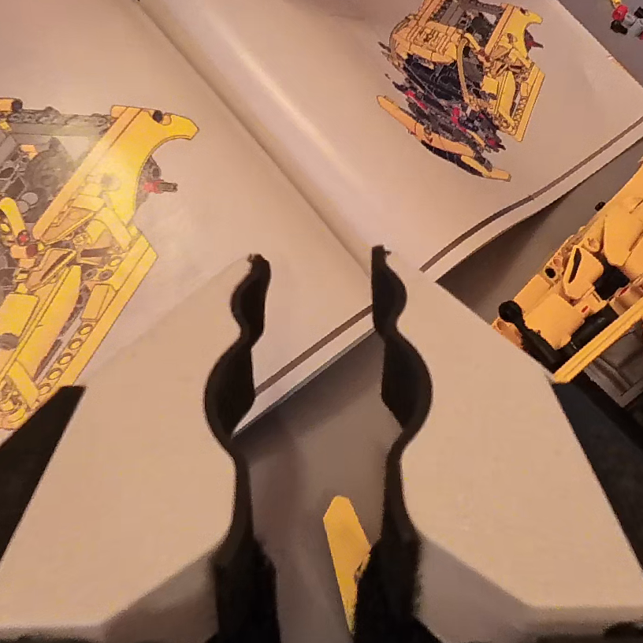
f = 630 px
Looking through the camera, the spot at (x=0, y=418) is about 177 millimetres away.
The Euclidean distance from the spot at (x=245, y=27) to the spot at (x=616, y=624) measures 239 millimetres.
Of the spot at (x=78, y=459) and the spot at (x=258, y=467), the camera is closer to the spot at (x=78, y=459).
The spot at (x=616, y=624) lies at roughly 63 millimetres from the camera.
